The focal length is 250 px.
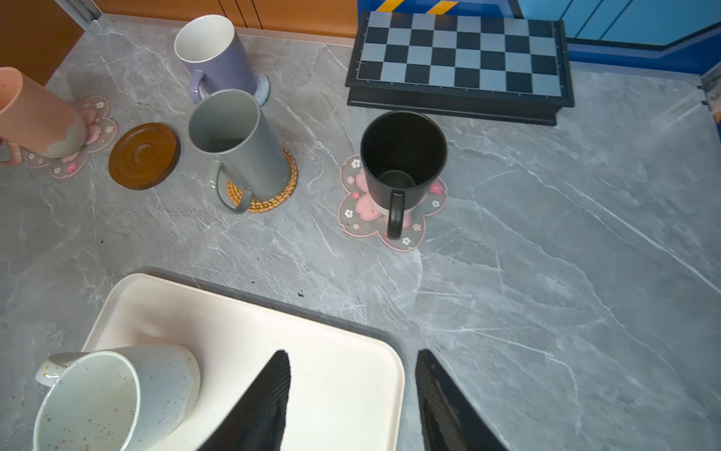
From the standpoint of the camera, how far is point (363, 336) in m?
0.287

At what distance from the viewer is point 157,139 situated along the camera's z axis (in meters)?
0.409

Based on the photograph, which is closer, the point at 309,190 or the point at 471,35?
the point at 309,190

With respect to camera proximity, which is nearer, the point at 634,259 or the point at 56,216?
the point at 634,259

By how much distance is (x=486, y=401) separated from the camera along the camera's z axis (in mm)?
271

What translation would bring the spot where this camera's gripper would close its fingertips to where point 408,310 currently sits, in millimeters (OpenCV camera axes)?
(70, 54, 212)

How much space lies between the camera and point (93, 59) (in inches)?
19.60

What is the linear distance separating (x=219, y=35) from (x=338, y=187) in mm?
277

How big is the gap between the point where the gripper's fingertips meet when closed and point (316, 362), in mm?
228

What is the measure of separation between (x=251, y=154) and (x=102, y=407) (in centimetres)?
28.5

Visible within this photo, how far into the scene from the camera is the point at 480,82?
1.192 feet

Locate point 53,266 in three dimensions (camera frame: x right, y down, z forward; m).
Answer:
(-0.424, 0.064, 0.360)

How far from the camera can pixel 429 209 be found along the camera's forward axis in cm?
34.5

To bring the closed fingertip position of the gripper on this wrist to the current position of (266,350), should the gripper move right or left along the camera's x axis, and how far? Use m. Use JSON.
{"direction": "left", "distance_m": 0.100}

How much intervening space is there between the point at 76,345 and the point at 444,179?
20.65 inches

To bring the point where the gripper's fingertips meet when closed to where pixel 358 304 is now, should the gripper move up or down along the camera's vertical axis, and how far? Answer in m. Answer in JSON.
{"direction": "down", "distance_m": 0.049}

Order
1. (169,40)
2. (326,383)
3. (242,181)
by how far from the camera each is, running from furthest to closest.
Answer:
(169,40) > (242,181) > (326,383)

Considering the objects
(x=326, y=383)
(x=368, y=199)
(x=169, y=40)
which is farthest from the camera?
(x=169, y=40)

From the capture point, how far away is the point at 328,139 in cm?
39.5

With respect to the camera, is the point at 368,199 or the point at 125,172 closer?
the point at 368,199

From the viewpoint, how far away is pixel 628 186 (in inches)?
13.25

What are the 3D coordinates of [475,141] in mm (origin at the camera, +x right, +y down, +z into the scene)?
(184, -106, 376)

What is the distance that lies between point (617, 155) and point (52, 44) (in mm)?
1043

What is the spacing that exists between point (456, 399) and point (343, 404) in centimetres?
25.7

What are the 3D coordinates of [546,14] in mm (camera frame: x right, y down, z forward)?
(303, -294, 391)

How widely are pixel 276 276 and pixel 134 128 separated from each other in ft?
1.132

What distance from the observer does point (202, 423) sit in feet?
0.925
